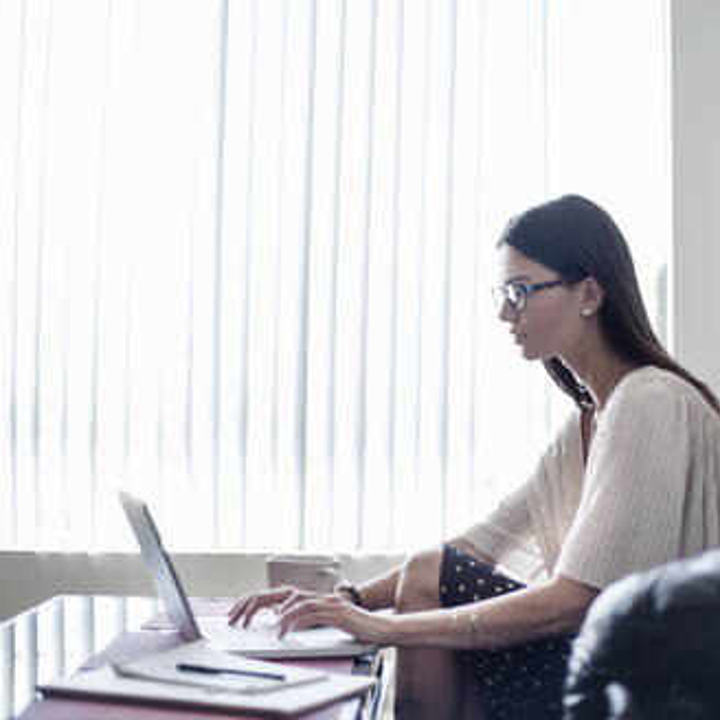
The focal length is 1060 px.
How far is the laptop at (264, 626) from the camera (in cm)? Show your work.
Edges: (118, 494), (372, 654)
Physical size across the line of sight ≈ 42.1 cm
Size in pixels = √((372 − 118)² + (654 − 494)²) = 300 px
Distance = focal length × physical size ÷ size in pixels = 1060 × 42.1 ÷ 300 = 148.8 cm
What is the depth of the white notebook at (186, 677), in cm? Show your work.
Edges: (40, 692), (374, 677)
Physical size across the line of sight ≈ 36.9 cm
Size in pixels = √((374 − 40)² + (692 − 677)²) = 334 px
Distance = focal length × physical size ÷ size in pixels = 1060 × 36.9 ÷ 334 = 117.1 cm
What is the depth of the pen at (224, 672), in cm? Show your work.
Edges: (176, 667), (285, 678)
Physical size across the line of sight ≈ 12.8 cm
Size in pixels = √((285 − 176)² + (678 − 667)²) = 110 px
Distance = focal length × physical size ÷ size in pixels = 1060 × 12.8 ÷ 110 = 123.3 cm
